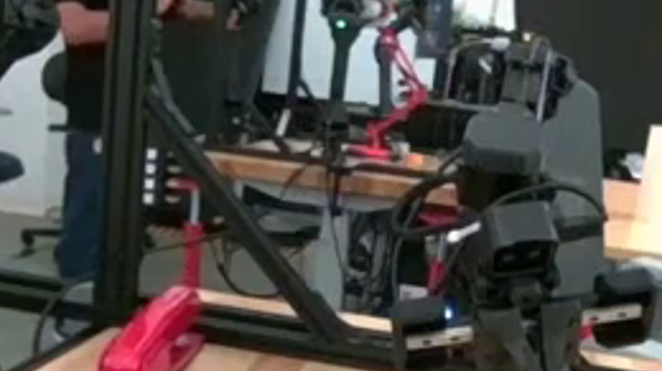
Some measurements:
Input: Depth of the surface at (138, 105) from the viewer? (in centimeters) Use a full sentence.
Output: The surface at (138, 105) sits 79.1 centimeters from the camera.
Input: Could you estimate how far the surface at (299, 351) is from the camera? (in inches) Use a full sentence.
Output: Relative to the camera, the surface at (299, 351) sits at a depth of 31.2 inches.
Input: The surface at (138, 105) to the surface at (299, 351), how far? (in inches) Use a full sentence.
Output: Measured point to point, the surface at (138, 105) and the surface at (299, 351) are 10.9 inches apart.
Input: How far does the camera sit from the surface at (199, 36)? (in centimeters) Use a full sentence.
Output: From where the picture was taken, the surface at (199, 36) is about 231.8 centimeters away.
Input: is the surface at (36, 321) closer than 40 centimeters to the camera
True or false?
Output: False
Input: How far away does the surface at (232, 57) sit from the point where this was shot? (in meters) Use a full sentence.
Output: Seen from the camera, the surface at (232, 57) lies at a depth of 2.348 meters.
